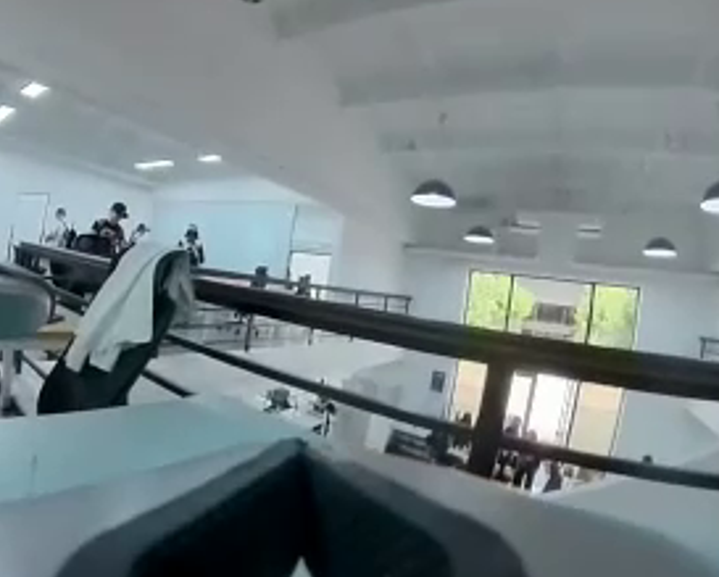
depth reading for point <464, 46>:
3.8 m
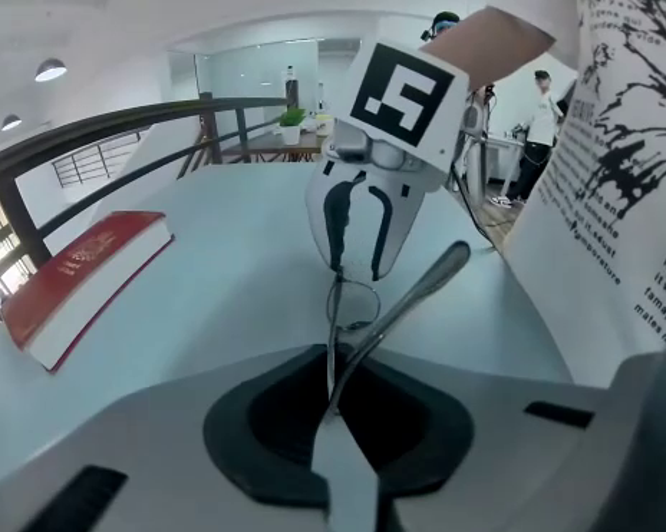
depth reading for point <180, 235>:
0.3 m
